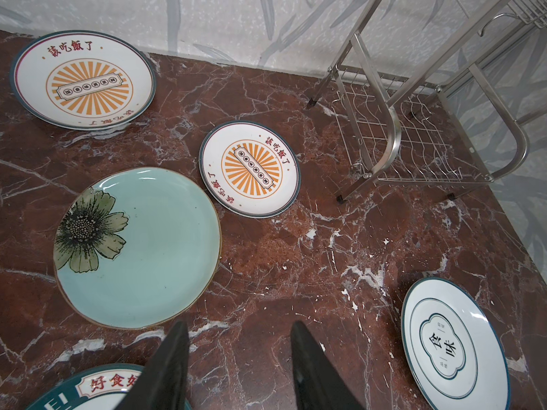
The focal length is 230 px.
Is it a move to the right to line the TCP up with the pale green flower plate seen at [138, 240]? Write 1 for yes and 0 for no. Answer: 0
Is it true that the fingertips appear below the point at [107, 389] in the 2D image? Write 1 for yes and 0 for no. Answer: 0
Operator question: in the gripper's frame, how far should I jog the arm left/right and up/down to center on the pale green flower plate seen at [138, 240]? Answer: left: 14.0 cm / down: 9.2 cm
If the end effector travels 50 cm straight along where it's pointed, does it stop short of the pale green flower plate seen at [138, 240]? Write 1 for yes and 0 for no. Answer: 0
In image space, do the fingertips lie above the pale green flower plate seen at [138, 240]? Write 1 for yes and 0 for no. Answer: 0
